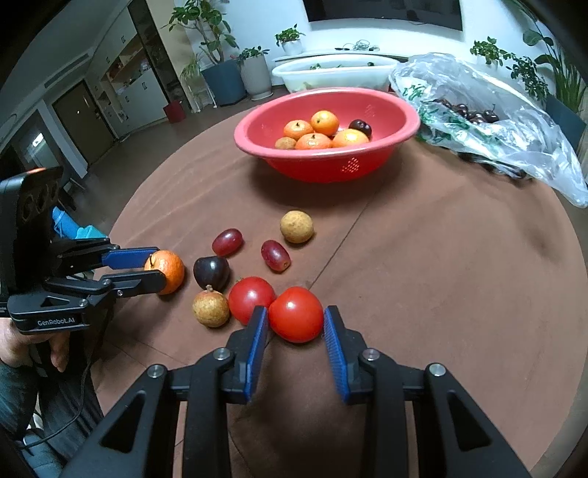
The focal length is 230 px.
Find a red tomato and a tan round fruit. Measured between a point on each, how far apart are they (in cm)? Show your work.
Red tomato: at (294, 314), depth ≈ 11.6 cm
Tan round fruit: at (297, 228), depth ≈ 16.6 cm
Gap in the image plane ≈ 5.1 cm
Depth gap = 16.6 - 11.6 = 5.0 cm
Distance = √(gap in the image plane² + depth gap²) = √(5.1² + 5.0²) = 7.1 cm
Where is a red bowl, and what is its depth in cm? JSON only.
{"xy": [393, 120], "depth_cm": 20.5}
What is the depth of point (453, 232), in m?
0.154
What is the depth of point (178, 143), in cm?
177.6
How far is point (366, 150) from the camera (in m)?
0.145
